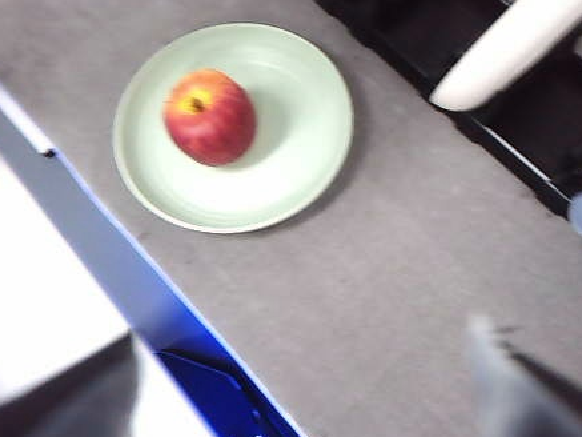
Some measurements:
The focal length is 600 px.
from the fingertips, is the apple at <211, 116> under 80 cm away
yes

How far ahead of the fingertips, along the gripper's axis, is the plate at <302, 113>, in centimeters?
41.3 cm along the approach axis.

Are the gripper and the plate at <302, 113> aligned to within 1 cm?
no

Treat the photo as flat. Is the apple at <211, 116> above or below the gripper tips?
In the photo, the apple at <211, 116> is above the gripper tips.

